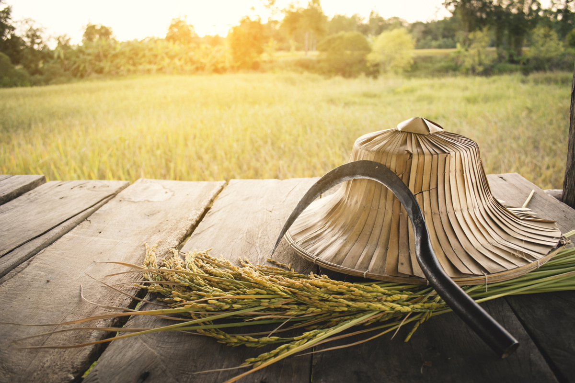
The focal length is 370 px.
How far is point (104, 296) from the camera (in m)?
0.560
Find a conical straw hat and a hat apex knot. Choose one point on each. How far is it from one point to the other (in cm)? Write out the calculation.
Conical straw hat: pixel (442, 204), depth: about 52.1 cm
Hat apex knot: pixel (419, 126), depth: about 53.8 cm
Gap across the image: about 11.6 cm
Depth gap = 53.8 - 52.1 = 1.7 cm
Distance = sqrt(gap across the image^2 + depth gap^2) = sqrt(11.6^2 + 1.7^2) = 11.7 cm
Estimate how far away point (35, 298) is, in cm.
55.9
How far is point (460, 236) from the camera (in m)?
0.511
